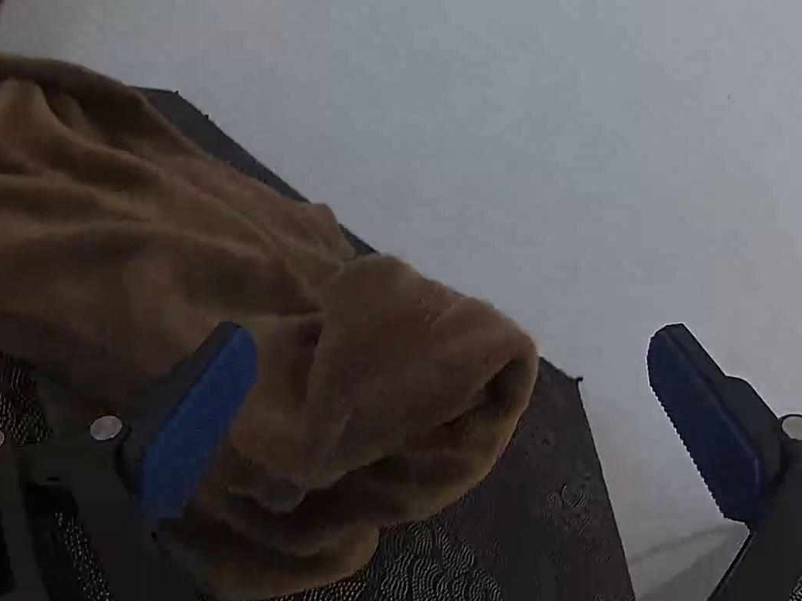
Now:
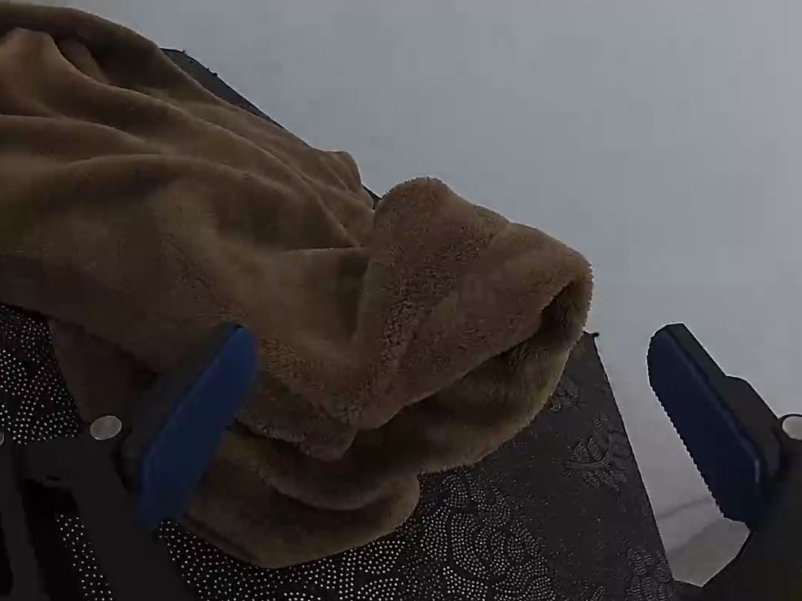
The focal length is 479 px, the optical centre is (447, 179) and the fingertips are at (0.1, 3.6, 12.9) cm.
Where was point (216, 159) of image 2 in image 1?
[186, 225]
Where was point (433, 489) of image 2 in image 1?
[397, 536]
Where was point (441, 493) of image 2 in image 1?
[405, 539]
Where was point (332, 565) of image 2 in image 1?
out of view
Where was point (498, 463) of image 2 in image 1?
[461, 513]
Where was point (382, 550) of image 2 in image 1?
[342, 591]
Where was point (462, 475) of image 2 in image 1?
[426, 523]
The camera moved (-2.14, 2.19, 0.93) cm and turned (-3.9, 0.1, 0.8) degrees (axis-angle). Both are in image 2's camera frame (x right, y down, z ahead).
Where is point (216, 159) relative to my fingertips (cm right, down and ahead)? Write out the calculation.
In image 1: (186, 225)
Lens distortion: too large to triangulate
Depth ≈ 19.8 cm
Right of the camera ≈ -10.4 cm
Down from the camera ≈ -0.9 cm
From the fingertips = (right, down, depth) - fingertips = (-10.4, -0.9, 19.8) - (0.1, 3.6, 12.9) = (-10.5, -4.5, 6.9) cm
Between the fingers? no
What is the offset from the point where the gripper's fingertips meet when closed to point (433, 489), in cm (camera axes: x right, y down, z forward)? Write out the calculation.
In image 1: (397, 536)
Lens distortion: too large to triangulate
Depth ≈ 25.6 cm
Right of the camera ≈ -0.9 cm
Down from the camera ≈ 19.5 cm
From the fingertips = (right, down, depth) - fingertips = (-0.9, 19.5, 25.6) - (0.1, 3.6, 12.9) = (-1.0, 15.9, 12.7) cm
Between the fingers? no
